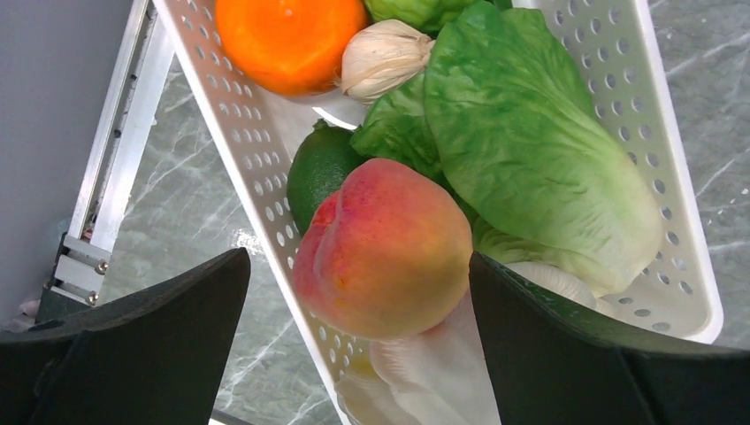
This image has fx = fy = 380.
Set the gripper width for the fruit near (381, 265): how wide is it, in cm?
7.1 centimeters
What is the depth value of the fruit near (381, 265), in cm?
13.6 centimeters
